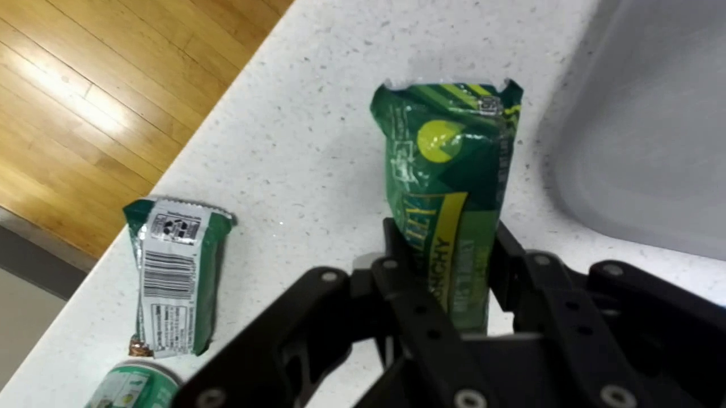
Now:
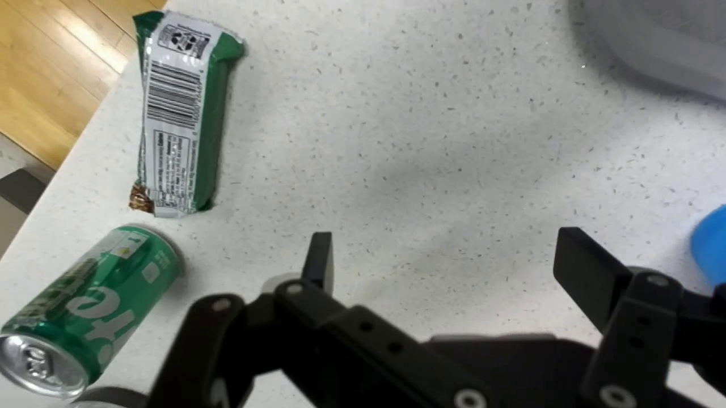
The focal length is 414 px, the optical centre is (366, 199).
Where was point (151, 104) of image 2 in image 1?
[147, 285]
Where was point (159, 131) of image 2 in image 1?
[156, 304]
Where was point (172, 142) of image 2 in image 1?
[170, 311]
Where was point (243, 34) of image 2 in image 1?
[231, 209]
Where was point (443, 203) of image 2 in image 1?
hidden
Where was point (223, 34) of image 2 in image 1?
[213, 214]
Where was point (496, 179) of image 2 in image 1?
hidden
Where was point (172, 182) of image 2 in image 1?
[171, 339]
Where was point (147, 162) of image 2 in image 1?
[145, 327]
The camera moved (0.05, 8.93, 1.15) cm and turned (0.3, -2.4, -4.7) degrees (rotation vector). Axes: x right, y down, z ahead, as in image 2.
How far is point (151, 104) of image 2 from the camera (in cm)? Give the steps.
Same point in image 1: (147, 285)
Lens distortion: small
Corrected for the turn = (147, 285) rotated by (-0.3, 2.4, 4.7) degrees = (162, 268)
Parallax in y = 268 - 104 = 164 px
Pixels from centre = 268 - 199 = 69 px
Depth = (focal length * move down - pixels from centre * move ahead) / parallax = (414 * 8.93 - 69 * 1.15) / 164 = (3697.02 - 79.35) / 164 = 3617.67 / 164 = 22.1 cm
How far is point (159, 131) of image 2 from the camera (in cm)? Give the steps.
Same point in image 1: (156, 304)
Lens distortion: small
Corrected for the turn = (156, 304) rotated by (-0.3, 2.4, 4.7) degrees = (169, 288)
Parallax in y = 288 - 131 = 157 px
Pixels from centre = 288 - 199 = 89 px
Depth = (focal length * move down - pixels from centre * move ahead) / parallax = (414 * 8.93 - 89 * 1.15) / 157 = (3697.02 - 102.35) / 157 = 3594.67 / 157 = 22.9 cm
